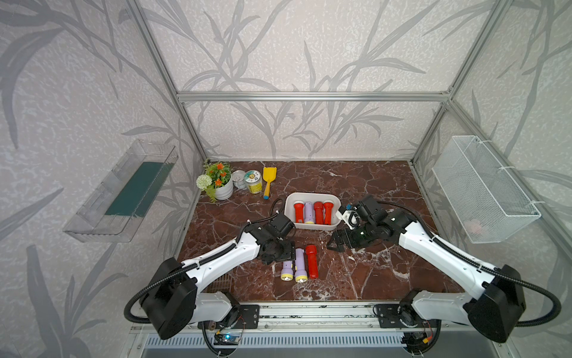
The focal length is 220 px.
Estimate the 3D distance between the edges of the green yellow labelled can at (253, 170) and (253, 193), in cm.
11.5
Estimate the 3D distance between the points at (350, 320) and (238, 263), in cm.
47.5
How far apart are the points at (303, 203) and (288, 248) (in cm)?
30.0
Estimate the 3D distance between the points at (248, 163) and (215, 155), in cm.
20.0
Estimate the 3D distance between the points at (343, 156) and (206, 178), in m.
0.74
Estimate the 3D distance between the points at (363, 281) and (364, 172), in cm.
56.7
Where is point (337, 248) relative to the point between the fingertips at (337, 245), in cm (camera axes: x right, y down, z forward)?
-1.2, -1.7, -8.7
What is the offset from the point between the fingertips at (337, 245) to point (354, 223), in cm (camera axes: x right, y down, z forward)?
4.8, -9.1, -5.8
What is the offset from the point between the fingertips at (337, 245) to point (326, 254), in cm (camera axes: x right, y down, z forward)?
-2.3, 7.3, 13.0
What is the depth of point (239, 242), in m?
0.55
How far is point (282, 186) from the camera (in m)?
1.12
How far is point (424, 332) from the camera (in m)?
0.73
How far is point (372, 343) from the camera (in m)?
0.71
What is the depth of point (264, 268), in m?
0.87
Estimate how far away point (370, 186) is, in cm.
112.2
